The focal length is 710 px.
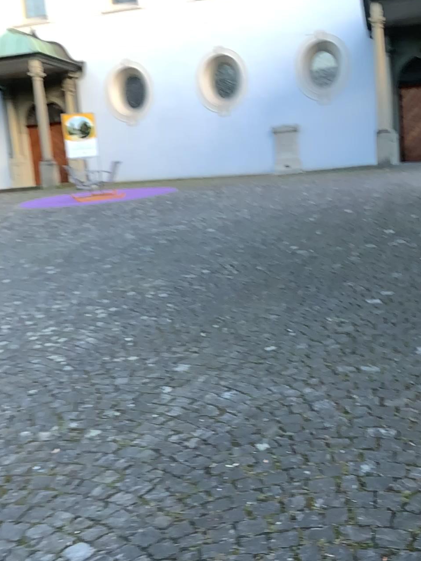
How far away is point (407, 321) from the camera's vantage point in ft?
14.6

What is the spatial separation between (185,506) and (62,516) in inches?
17.4

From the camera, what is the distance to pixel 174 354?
4.31 meters

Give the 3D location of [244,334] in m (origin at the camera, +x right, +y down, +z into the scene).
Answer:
(0.22, 0.35, 4.57)

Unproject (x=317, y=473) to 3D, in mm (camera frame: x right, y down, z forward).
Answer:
(397, 716, 2640)

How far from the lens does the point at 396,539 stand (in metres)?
2.18

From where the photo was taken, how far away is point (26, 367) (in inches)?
172

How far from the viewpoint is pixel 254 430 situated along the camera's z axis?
308 centimetres

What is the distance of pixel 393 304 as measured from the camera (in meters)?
4.86

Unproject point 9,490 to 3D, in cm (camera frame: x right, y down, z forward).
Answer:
(-79, 82, 280)

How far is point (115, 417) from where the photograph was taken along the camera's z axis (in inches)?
135

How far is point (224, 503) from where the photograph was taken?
8.21ft

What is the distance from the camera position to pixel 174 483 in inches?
106
